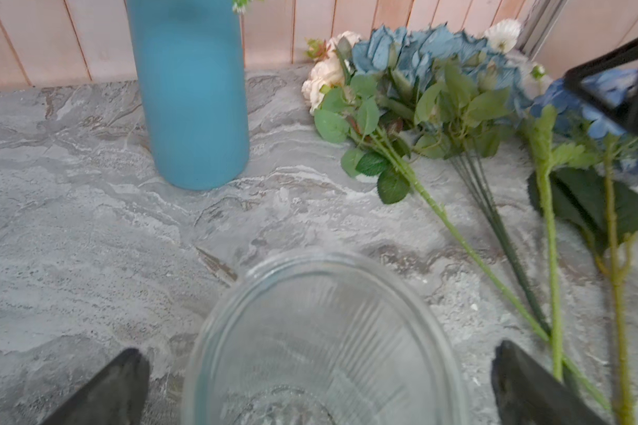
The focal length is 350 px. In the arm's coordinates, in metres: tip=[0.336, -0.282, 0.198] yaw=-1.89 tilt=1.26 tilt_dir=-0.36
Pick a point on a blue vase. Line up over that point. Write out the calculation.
Blue vase: at (186, 30)
Going straight down, the gripper lands: below the image
Error right in the image ≈ -0.088 m
Error up in the image ≈ 0.212 m
Image right, in the arm's axes = (cos(yaw), sin(yaw)) = (cos(-1.89), sin(-1.89)) = (-0.314, -0.949)
Image up, in the arm's axes = (-sin(yaw), cos(yaw)) = (0.949, -0.314)
Move = error right × image right + error up × image up = -0.088 × (-0.314, -0.949) + 0.212 × (0.949, -0.314) = (0.229, 0.017) m
Target = tip + move = (0.336, -0.282) + (0.229, 0.017) = (0.565, -0.265) m
Length of the move = √(0.229² + 0.017²) = 0.230 m
Lined up already (within 0.02 m)? 0.230 ≥ 0.02, so no
